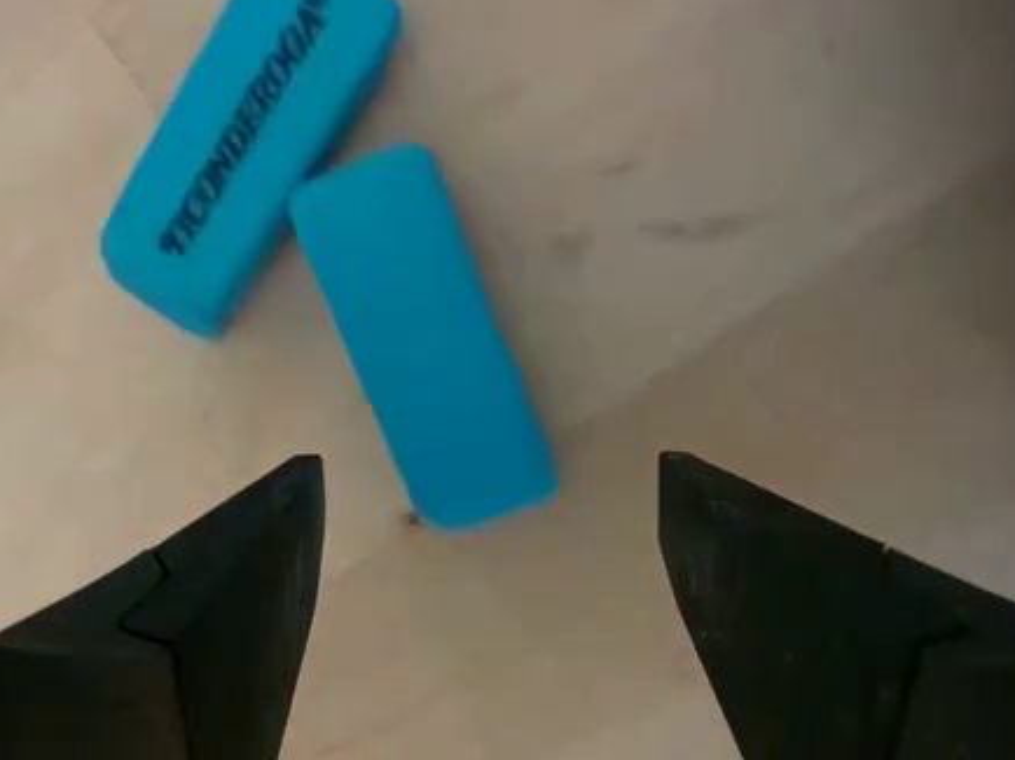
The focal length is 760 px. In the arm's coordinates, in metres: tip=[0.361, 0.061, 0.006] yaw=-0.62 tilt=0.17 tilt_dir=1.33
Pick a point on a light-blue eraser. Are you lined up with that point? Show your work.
Light-blue eraser: at (281, 78)
Spot straight below the gripper: (485, 478)
Offset right in the image ~ -0.027 m
Offset up in the image ~ 0.055 m
Image right, in the arm's axes = (cos(yaw), sin(yaw)) = (cos(-0.62), sin(-0.62)) = (0.814, -0.581)
Image up, in the arm's axes = (-sin(yaw), cos(yaw)) = (0.581, 0.814)
Move = offset right * image right + offset up * image up = -0.027 * (0.814, -0.581) + 0.055 * (0.581, 0.814) = (0.010, 0.060) m
Goal = tip + move = (0.361, 0.061) + (0.010, 0.060) = (0.371, 0.121) m
Distance to move = sqrt(0.010**2 + 0.060**2) = 0.061 m
Lined up (within 0.02 m)? 0.061 >= 0.02, so no
